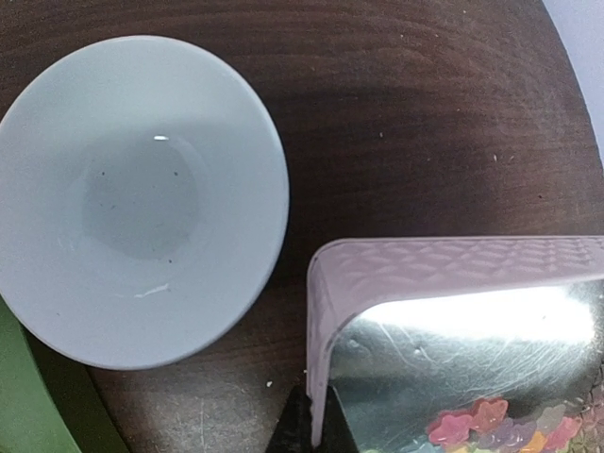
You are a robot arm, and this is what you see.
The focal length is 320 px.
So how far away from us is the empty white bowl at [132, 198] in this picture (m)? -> Approximately 0.137 m.
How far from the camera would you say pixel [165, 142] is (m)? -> 0.138 m from the camera.
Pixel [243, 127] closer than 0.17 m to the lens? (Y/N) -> Y
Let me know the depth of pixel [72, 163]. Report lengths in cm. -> It's 10.5 cm away.
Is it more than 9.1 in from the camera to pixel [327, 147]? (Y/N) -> N
